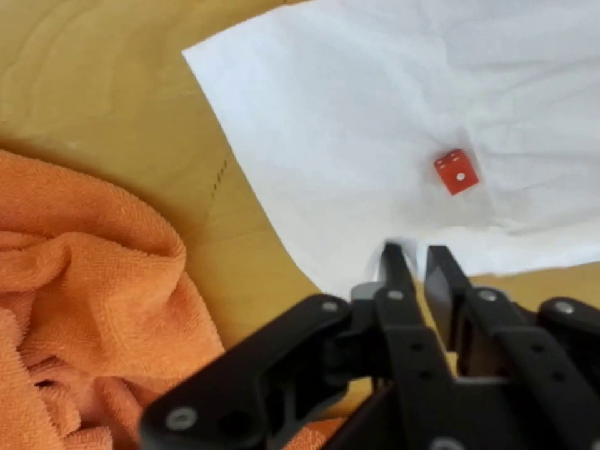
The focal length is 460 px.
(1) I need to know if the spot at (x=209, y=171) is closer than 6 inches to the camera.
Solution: Nope
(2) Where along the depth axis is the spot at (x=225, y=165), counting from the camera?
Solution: 9.3 inches
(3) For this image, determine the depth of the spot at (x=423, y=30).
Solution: 7.8 inches
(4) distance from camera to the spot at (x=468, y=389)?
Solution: 3.5 inches
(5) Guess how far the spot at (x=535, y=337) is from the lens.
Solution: 3.8 inches
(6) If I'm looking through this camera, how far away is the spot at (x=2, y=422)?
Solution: 8.1 inches
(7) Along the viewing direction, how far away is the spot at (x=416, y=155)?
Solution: 8.8 inches
